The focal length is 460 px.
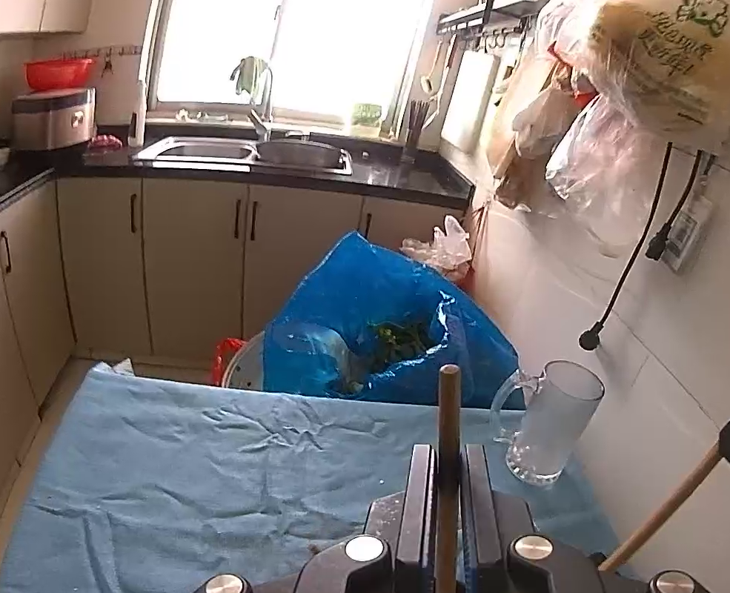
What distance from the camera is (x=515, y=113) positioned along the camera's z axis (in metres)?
0.943

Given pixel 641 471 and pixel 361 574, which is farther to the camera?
pixel 641 471

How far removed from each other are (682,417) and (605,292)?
0.280 m

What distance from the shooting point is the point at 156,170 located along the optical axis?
1318 millimetres

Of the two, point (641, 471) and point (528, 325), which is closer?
point (641, 471)

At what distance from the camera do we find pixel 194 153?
148.4cm

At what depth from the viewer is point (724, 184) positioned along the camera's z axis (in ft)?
1.508

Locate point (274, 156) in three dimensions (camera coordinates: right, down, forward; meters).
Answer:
(-0.311, -0.463, 1.453)

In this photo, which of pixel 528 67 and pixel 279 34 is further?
pixel 279 34

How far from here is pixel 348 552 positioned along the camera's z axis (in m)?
0.077

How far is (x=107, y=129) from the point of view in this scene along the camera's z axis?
169.1 cm

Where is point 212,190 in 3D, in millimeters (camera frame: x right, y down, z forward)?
(-491, -337, 1370)

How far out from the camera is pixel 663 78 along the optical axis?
0.406 metres

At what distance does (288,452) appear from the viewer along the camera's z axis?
20.47 inches

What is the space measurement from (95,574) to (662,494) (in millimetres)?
719

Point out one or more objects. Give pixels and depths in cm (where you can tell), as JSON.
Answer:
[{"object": "glass mug", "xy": [553, 427]}, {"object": "blue plastic bag", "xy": [379, 327], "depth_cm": 90.2}, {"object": "wooden chopstick", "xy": [448, 438]}]

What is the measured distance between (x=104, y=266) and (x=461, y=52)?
4.963 ft

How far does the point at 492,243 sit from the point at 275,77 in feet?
3.582
